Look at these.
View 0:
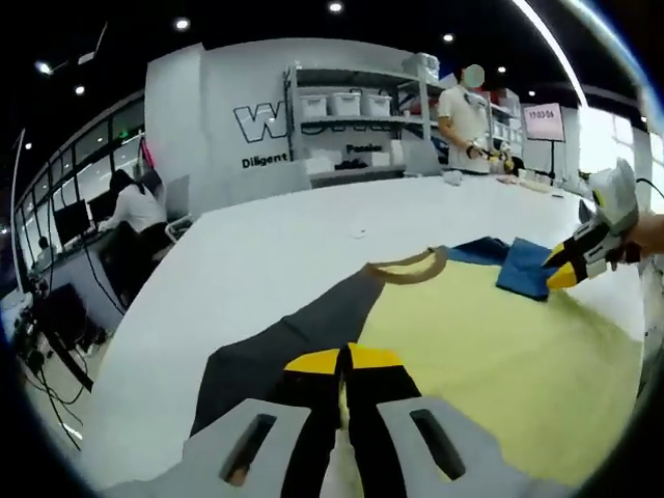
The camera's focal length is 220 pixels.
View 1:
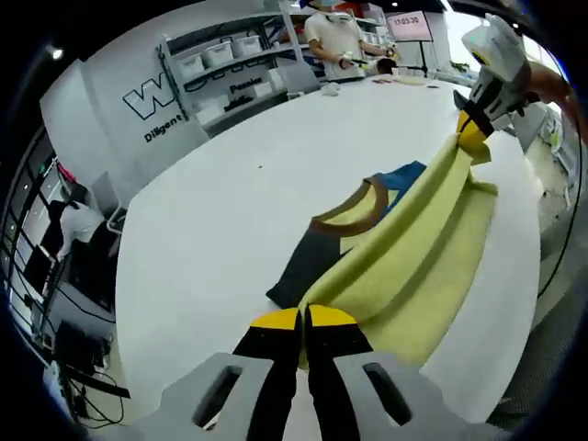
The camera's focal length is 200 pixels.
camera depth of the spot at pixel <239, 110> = 178.2 centimetres
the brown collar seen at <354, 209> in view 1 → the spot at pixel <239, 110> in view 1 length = 202.9 centimetres
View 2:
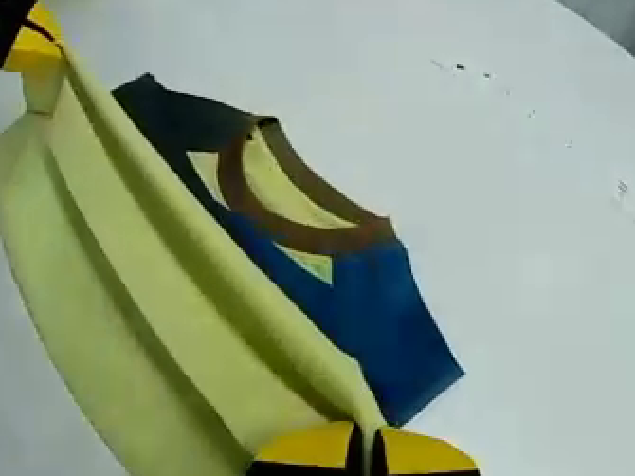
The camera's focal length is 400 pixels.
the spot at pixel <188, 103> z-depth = 30.5 centimetres
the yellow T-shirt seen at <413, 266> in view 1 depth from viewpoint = 13.4 centimetres
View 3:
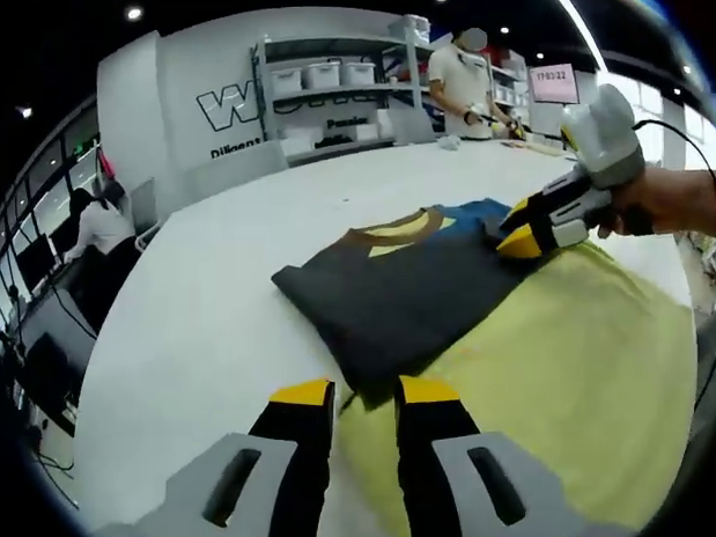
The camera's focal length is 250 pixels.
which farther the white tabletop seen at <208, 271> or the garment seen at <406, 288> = The white tabletop
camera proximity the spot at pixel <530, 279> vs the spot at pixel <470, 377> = The spot at pixel <470, 377>
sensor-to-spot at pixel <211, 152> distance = 193.4 centimetres
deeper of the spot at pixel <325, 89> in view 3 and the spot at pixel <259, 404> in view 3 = The spot at pixel <325, 89> in view 3
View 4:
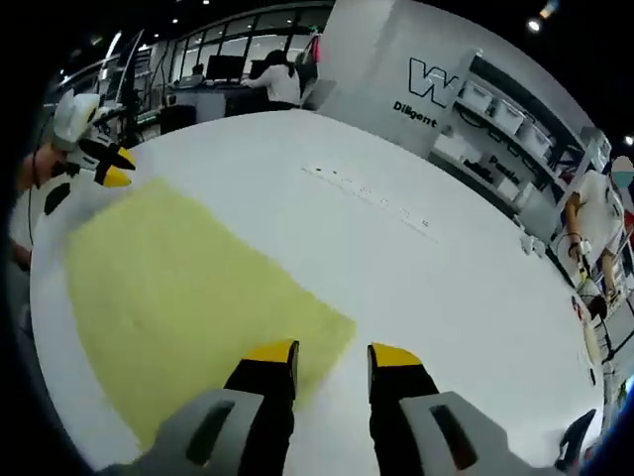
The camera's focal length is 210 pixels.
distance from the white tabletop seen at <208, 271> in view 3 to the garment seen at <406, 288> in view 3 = 26.2 centimetres
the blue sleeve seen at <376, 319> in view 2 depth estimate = 22.5 centimetres
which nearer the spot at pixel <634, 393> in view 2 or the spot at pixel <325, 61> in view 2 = The spot at pixel <634, 393> in view 2
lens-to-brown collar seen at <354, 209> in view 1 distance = 27.1 centimetres
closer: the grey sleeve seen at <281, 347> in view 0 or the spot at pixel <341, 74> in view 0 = The grey sleeve seen at <281, 347> in view 0
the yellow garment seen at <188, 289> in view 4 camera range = 16.1 centimetres
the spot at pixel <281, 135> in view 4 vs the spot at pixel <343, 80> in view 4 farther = The spot at pixel <343, 80> in view 4
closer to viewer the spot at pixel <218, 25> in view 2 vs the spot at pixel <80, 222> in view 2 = The spot at pixel <80, 222> in view 2
